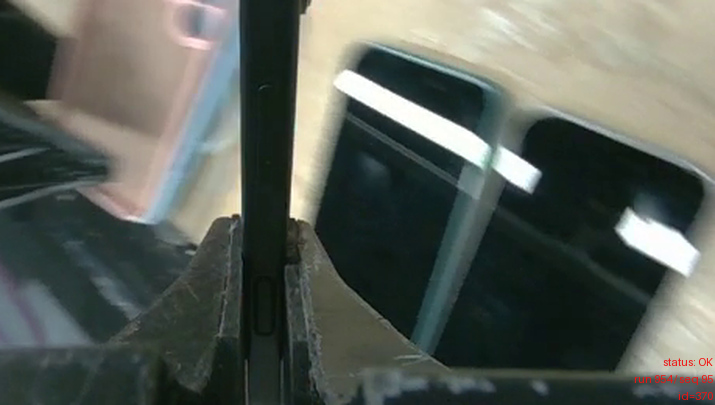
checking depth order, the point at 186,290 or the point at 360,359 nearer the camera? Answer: The point at 360,359, I think.
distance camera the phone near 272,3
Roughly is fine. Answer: Roughly 0.08 m.
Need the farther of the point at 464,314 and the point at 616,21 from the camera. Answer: The point at 464,314 is further.
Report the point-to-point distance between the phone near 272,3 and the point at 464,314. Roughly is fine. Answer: About 0.22 m apart.
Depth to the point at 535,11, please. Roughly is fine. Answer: Estimated at 0.26 m.
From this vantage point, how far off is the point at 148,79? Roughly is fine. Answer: It's about 0.33 m away.
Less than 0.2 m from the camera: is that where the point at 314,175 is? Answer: No.
